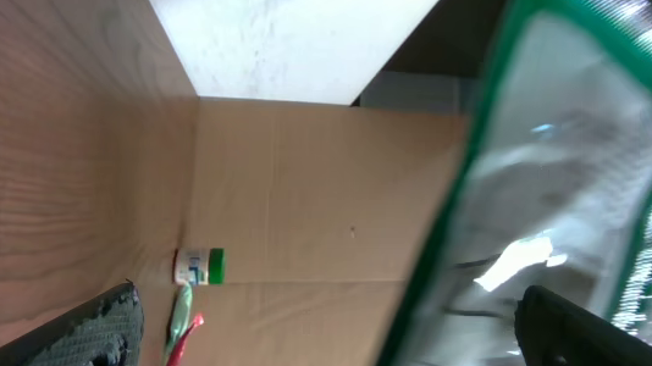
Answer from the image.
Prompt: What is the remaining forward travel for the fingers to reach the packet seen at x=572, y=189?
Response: 43 millimeters.

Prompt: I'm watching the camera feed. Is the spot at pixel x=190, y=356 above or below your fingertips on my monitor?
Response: The spot at pixel x=190, y=356 appears below the fingertips in the picture.

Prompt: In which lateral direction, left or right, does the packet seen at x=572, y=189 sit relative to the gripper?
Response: Easy: right.

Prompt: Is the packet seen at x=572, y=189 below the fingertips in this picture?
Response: No.

